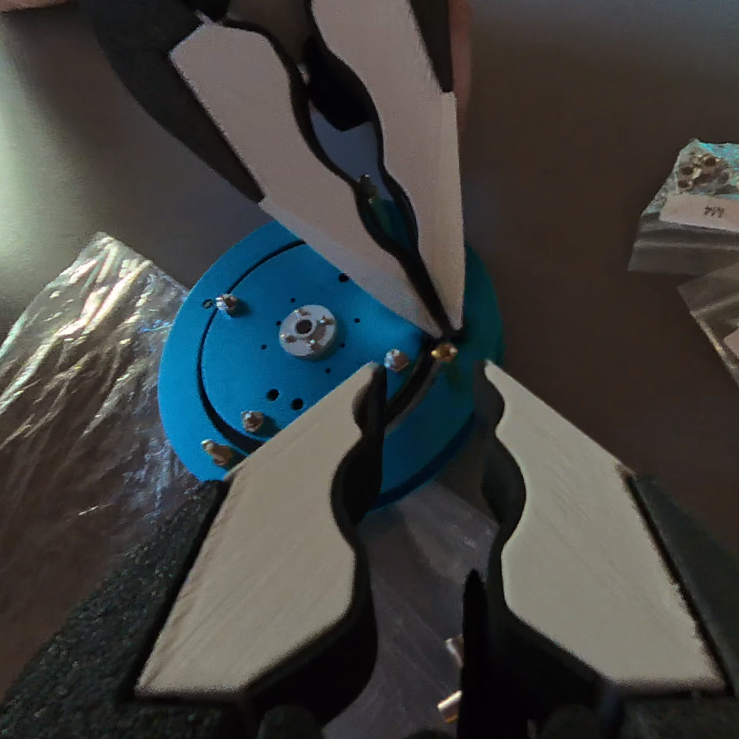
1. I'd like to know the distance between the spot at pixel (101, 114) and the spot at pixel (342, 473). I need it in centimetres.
distance from the spot at pixel (101, 114) to the spot at pixel (342, 473) is roughly 32.1 cm
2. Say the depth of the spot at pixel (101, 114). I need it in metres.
The depth of the spot at pixel (101, 114) is 0.340 m.
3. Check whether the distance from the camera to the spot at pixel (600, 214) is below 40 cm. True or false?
true
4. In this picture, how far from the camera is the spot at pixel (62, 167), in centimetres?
The spot at pixel (62, 167) is at a depth of 33.1 cm.
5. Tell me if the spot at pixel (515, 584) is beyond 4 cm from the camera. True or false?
true
